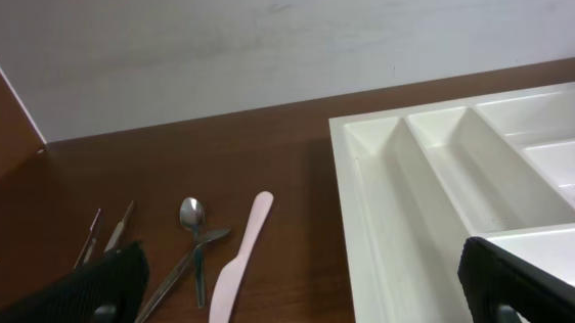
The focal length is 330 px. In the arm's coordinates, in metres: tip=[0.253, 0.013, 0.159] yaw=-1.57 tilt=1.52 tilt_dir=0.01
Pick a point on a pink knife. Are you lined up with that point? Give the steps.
Pink knife: pixel (226, 287)
Going straight down, the gripper lands: below the picture
Gap right in the picture ≈ -0.100 m
Gap up in the picture ≈ 0.126 m
Picture right, in the arm's axes = (cos(yaw), sin(yaw)) = (cos(-1.57), sin(-1.57)) = (0.001, -1.000)
Picture up, in the arm's axes = (-sin(yaw), cos(yaw)) = (1.000, 0.001)
Move = gap right * picture right + gap up * picture up = -0.100 * (0.001, -1.000) + 0.126 * (1.000, 0.001) = (0.126, 0.100) m
New position = tip + move = (0.253, 0.013) + (0.126, 0.100) = (0.379, 0.113) m
Distance to move = sqrt(0.126^2 + 0.100^2) = 0.161 m
Lined up (within 0.02 m)? 0.161 >= 0.02, so no
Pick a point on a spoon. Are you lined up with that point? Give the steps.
Spoon: pixel (192, 212)
Going straight down, the gripper lands: below the picture
Gap right in the picture ≈ -0.153 m
Gap up in the picture ≈ 0.215 m
Picture right, in the arm's axes = (cos(yaw), sin(yaw)) = (cos(-1.57), sin(-1.57)) = (0.001, -1.000)
Picture up, in the arm's axes = (-sin(yaw), cos(yaw)) = (1.000, 0.001)
Move = gap right * picture right + gap up * picture up = -0.153 * (0.001, -1.000) + 0.215 * (1.000, 0.001) = (0.215, 0.153) m
New position = tip + move = (0.253, 0.013) + (0.215, 0.153) = (0.468, 0.166) m
Distance to move = sqrt(0.215^2 + 0.153^2) = 0.264 m
Lined up (within 0.02 m)? 0.264 >= 0.02, so no
